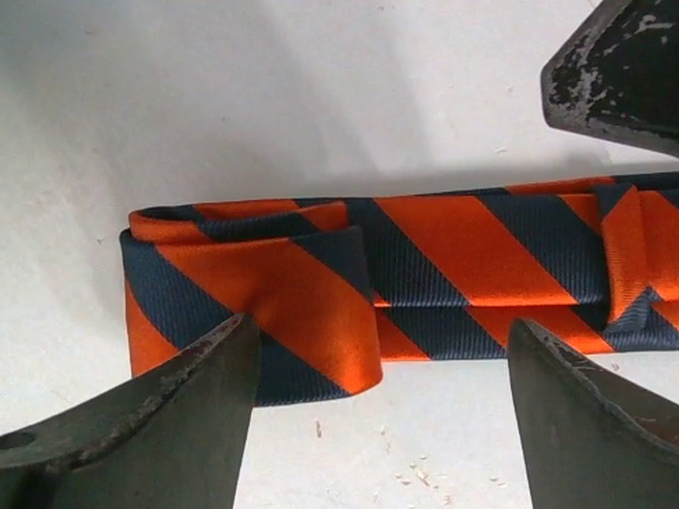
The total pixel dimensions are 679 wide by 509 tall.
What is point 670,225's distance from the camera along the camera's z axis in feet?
0.561

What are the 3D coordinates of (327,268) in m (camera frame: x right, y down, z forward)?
(-0.003, 0.004, 0.152)

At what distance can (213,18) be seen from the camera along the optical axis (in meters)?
0.189

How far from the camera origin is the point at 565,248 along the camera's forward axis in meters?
0.174

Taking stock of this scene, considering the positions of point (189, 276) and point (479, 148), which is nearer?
point (189, 276)

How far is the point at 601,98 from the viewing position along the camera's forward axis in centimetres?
9.9

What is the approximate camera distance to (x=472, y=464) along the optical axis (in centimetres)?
19.8

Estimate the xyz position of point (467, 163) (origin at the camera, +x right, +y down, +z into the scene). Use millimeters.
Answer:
(41, -29, 187)

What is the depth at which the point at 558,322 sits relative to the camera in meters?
0.180

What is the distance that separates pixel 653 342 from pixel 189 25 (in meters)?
0.176

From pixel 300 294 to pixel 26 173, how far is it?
10.9 centimetres

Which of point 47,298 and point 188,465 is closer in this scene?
point 188,465

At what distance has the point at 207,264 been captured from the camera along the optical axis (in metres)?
0.151

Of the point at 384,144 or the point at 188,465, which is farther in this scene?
the point at 384,144

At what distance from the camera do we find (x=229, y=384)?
4.89 inches

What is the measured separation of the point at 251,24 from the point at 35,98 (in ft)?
0.240

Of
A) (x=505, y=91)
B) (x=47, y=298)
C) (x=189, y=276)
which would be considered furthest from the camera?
(x=47, y=298)

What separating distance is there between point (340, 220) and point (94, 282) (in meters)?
0.089

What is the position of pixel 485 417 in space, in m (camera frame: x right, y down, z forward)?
(0.049, 0.055, 0.195)

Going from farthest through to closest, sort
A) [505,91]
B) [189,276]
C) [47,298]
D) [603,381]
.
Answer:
1. [47,298]
2. [505,91]
3. [189,276]
4. [603,381]

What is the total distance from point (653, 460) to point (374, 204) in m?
0.127

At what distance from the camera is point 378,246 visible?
0.183 meters

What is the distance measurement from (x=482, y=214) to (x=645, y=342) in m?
0.066
